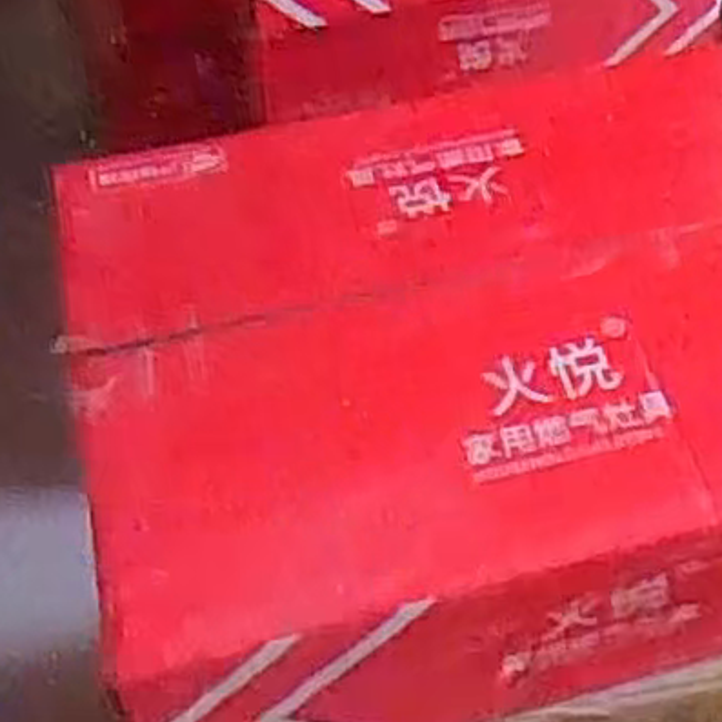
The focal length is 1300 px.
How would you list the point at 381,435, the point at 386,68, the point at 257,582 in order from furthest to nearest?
the point at 386,68 → the point at 381,435 → the point at 257,582

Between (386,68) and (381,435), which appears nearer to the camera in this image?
(381,435)

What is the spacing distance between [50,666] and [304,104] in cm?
50.0

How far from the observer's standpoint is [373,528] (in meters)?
0.56

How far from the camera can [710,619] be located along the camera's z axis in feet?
2.07

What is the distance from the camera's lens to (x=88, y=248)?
71.5cm

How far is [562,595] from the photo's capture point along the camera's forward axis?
56.9 cm

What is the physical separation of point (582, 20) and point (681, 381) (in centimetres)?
61.5

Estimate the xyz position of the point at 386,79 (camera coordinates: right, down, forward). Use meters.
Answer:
(0.022, -0.242, 1.109)

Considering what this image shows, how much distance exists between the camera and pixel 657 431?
57.7 centimetres

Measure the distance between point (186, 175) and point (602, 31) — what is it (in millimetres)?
574

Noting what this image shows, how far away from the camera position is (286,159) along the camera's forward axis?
70.3 centimetres

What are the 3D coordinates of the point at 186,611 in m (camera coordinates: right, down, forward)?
(-0.068, 0.098, 0.520)

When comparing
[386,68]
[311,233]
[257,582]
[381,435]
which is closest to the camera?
[257,582]

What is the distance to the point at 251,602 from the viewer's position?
526 millimetres

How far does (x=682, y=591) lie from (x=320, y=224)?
252 mm

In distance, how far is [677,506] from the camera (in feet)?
1.83

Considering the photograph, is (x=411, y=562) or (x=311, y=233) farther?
(x=311, y=233)

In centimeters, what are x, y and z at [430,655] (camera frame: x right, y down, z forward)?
(3.1, 13.0, 58.0)

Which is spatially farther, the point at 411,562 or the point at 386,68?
the point at 386,68

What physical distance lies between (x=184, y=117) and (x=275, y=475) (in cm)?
59.2

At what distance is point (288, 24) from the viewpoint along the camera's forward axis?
1023 mm

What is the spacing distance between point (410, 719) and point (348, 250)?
0.23 m
